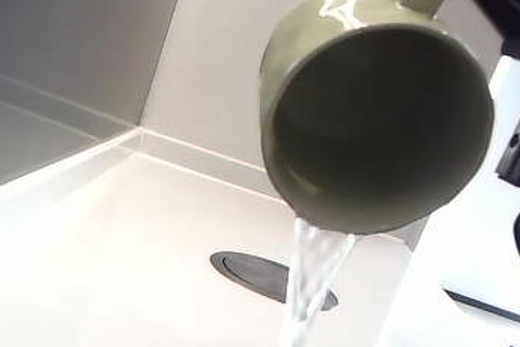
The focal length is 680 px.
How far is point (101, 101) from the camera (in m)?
0.99
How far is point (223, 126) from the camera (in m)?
1.33
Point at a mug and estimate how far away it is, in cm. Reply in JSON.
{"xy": [374, 99], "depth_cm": 30.0}
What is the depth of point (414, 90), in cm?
29.0
